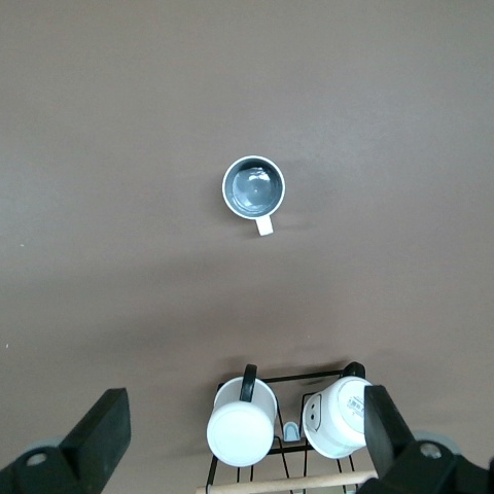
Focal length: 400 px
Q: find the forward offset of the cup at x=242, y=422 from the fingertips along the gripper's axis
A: About 12.6 inches, forward only.
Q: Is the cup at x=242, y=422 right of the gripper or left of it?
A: Easy: left.
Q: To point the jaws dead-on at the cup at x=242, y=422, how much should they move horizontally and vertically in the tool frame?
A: Shift 1.0 inches to the left and 7.9 inches down.
